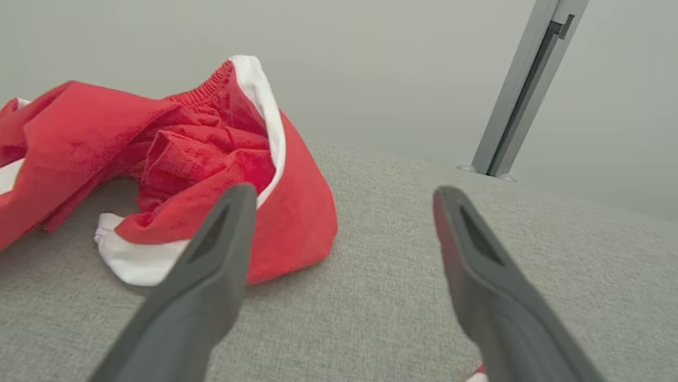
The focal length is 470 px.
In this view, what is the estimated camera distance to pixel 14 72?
808mm

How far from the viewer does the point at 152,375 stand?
6.6 cm

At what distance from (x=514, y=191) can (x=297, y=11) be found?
16.73 inches

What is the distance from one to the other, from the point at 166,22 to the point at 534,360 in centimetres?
77.6

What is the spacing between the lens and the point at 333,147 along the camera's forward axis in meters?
0.464

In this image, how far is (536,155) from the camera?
0.754 metres

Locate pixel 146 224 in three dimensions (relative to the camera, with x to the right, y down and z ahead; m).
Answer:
(-0.099, 0.017, 0.247)

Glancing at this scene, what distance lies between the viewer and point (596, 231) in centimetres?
40.7

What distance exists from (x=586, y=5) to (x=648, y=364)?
20.92 inches

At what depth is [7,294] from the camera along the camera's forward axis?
241 millimetres

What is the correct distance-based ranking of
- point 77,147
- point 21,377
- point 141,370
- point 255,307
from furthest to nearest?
point 255,307 → point 77,147 → point 21,377 → point 141,370

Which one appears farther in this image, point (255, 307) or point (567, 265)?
point (567, 265)

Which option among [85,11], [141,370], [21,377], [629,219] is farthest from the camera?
[85,11]

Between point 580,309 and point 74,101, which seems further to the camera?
point 580,309

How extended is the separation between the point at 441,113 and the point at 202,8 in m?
0.403

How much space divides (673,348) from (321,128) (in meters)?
0.579

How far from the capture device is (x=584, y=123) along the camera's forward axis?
0.712m

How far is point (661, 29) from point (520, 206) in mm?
428

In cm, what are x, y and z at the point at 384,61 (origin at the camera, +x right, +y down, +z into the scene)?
(7.1, -19.8, 70.6)

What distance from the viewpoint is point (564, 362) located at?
0.064 metres

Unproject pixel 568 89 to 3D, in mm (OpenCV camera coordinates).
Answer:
(350, -155, 691)

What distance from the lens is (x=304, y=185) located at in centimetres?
26.8

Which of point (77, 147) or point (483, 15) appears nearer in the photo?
point (77, 147)
